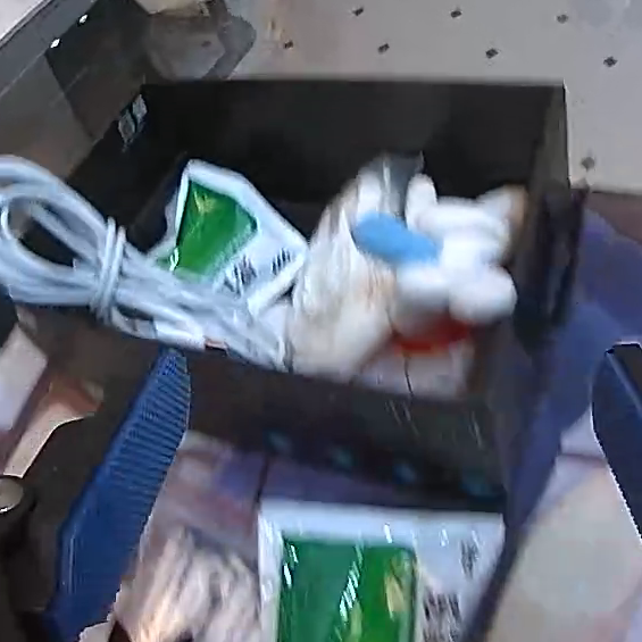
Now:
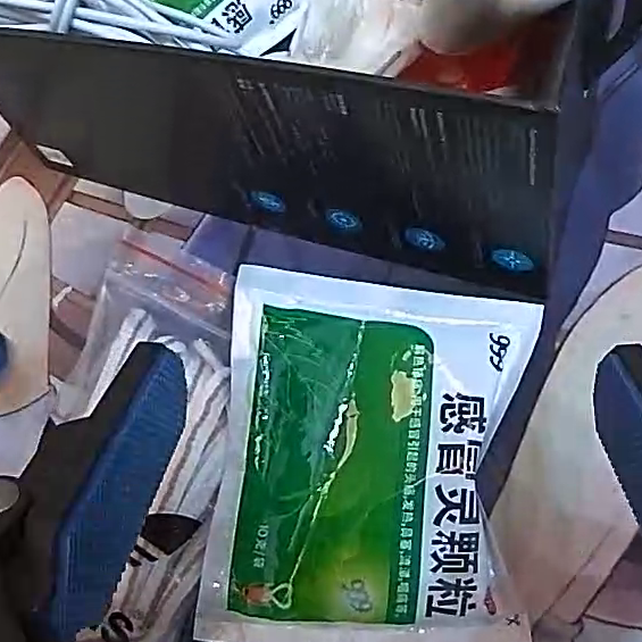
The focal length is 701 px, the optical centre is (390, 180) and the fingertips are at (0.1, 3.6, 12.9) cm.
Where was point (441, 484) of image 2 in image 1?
out of view
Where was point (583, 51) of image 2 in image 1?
[521, 335]
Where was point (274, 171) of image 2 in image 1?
[282, 422]
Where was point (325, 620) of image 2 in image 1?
out of view
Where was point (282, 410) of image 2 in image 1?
[301, 612]
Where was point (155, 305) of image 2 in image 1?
[193, 524]
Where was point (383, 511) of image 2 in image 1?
out of view
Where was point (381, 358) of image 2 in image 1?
[377, 570]
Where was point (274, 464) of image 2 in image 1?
out of view
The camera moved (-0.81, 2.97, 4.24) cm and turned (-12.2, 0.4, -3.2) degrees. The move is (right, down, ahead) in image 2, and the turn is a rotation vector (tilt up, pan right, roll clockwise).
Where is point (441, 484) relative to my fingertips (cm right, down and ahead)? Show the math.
Match in image 1: out of view, so can't triangulate
Depth by eye ~ 13.6 cm
Right of the camera ~ 1.1 cm
Down from the camera ~ 6.3 cm
Offset = (right, down, depth) - fingertips = (1.1, 6.3, 13.6) - (0.1, 3.6, 12.9) = (1.0, 2.7, 0.7) cm
If I closed now, would that point be between the fingertips? no
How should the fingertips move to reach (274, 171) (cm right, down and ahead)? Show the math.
Match in image 1: (282, 422)
Lens distortion: too large to triangulate
Depth by eye ~ 16.2 cm
Right of the camera = (x - centre x) * depth / focal length = (274 - 390) * 16.2 / 701 = -2.7 cm
Down from the camera = (y - centre y) * depth / focal length = (171 - 180) * 16.2 / 701 = -0.2 cm
Offset = (right, down, depth) - fingertips = (-2.7, -0.2, 16.2) - (0.1, 3.6, 12.9) = (-2.8, -3.8, 3.3) cm
If I closed now, would that point be between the fingertips? no
